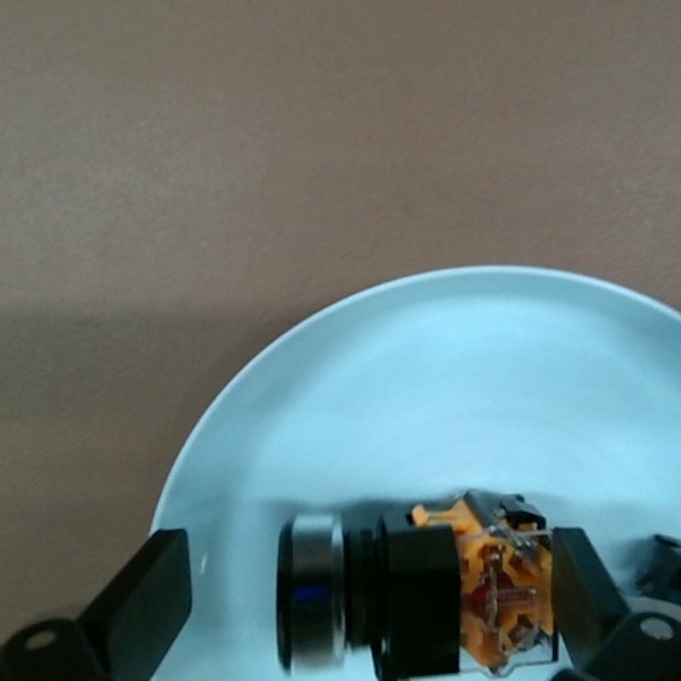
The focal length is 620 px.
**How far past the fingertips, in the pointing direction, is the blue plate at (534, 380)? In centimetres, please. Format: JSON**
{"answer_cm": 1}

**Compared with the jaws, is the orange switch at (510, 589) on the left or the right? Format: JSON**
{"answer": "right"}

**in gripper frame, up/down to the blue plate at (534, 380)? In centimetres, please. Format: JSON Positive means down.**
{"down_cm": -4}

